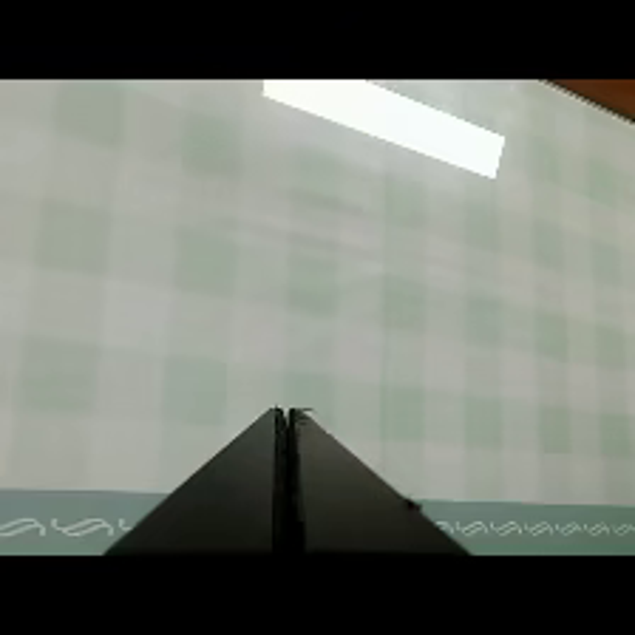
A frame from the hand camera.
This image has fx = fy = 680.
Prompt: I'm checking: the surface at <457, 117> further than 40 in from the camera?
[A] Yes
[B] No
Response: [B] No

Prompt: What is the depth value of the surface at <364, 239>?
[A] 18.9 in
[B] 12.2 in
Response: [A] 18.9 in

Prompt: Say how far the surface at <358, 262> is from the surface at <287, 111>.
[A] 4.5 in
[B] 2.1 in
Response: [A] 4.5 in

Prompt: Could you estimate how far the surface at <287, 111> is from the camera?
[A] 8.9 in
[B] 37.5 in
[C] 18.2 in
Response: [C] 18.2 in

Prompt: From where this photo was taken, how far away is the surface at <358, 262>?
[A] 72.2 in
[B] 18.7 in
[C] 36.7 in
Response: [B] 18.7 in

